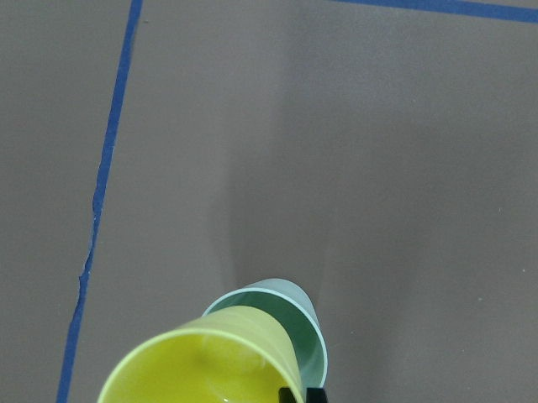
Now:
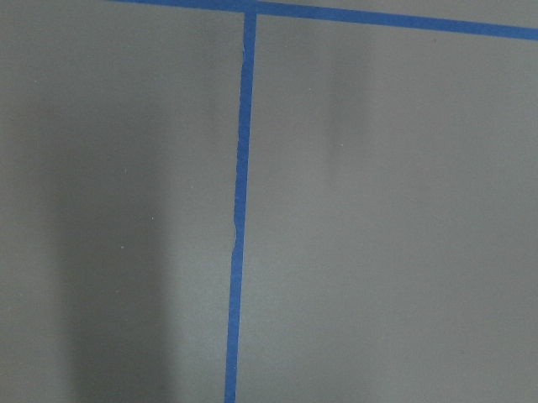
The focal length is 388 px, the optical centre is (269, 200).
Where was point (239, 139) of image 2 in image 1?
out of view
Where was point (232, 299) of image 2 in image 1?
out of view
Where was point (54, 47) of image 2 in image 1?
[442, 67]
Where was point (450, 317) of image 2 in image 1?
out of view
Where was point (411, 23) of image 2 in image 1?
out of view
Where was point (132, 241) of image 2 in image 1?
[493, 293]
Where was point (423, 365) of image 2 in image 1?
out of view
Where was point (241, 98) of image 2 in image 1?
out of view
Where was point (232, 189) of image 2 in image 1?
out of view
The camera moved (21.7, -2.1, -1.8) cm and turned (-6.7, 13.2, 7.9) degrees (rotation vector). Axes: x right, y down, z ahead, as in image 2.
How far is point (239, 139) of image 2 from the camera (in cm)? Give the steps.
Match in image 1: out of view, so can't triangulate
Depth by eye: about 33.3 cm
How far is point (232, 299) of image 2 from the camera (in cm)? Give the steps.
Match in image 1: out of view, so can't triangulate
Depth by eye: about 34.9 cm
